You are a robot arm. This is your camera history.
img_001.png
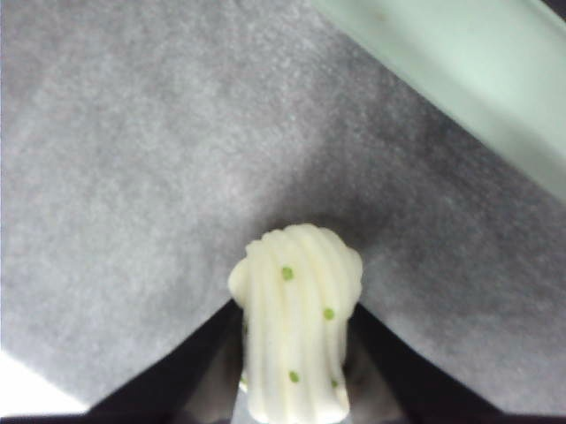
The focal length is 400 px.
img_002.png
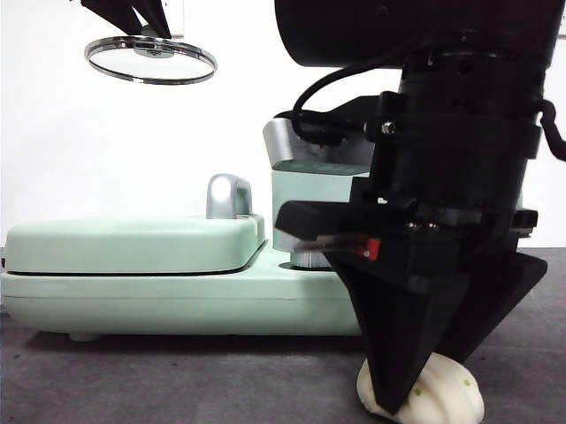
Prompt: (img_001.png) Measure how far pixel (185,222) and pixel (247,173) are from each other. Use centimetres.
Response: approximately 2.5 cm

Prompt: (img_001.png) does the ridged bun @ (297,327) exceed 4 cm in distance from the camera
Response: yes

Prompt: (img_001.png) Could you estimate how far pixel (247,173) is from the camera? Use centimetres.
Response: approximately 12.4 cm

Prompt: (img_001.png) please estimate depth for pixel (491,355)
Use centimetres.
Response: approximately 13.4 cm

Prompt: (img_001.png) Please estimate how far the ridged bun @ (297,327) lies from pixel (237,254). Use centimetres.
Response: approximately 3.8 cm

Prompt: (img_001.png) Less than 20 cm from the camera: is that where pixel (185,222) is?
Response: yes

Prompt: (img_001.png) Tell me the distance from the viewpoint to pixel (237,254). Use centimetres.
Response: approximately 12.9 cm

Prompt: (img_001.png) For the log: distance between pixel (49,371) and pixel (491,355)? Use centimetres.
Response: approximately 15.0 cm

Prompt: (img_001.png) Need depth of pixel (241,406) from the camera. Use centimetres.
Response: approximately 13.8 cm

